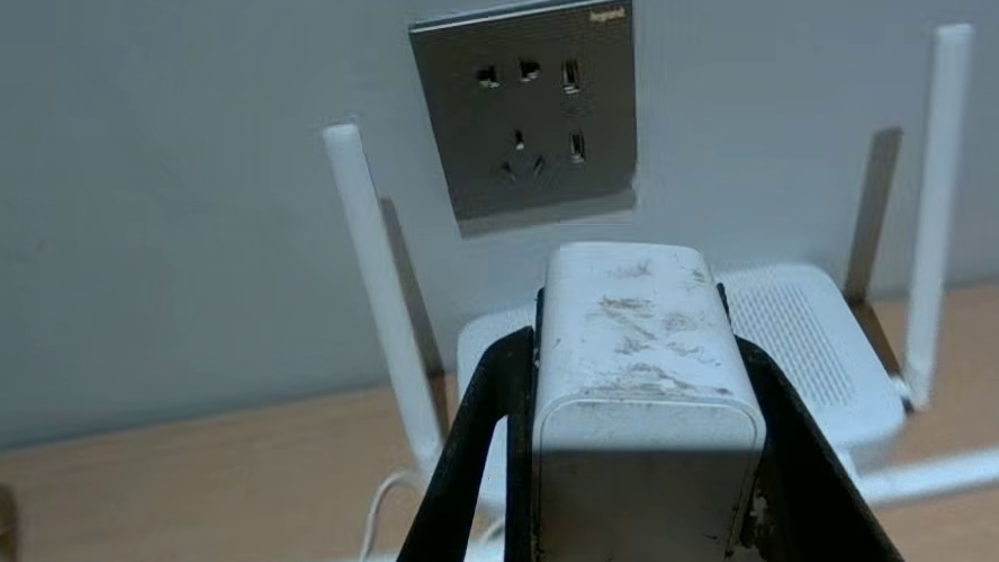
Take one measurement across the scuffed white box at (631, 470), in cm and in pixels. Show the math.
Real span: about 3.2 cm
Endpoints: (534, 470), (755, 470)
Span in the image = 755 - 534 = 221 px
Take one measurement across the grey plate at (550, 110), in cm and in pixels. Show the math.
Real span: about 8.5 cm
Endpoints: (434, 131), (636, 96)
Span in the image = sqrt((636 - 434)^2 + (131 - 96)^2) = 205 px
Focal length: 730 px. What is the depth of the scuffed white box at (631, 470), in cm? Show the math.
Distance = focal length * real span / span in the image = 730 * 3.2 / 221 = 10.6 cm
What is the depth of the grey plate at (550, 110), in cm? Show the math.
Distance = focal length * real span / span in the image = 730 * 8.5 / 205 = 30.3 cm
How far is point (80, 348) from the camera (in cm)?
37.1
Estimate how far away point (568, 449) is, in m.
0.10
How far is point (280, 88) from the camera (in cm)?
28.9
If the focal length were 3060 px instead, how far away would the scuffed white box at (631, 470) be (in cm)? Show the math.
Distance = focal length * real span / span in the image = 3060 * 3.2 / 221 = 44.3 cm
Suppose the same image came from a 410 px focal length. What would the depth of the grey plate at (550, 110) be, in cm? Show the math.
Distance = focal length * real span / span in the image = 410 * 8.5 / 205 = 17.0 cm
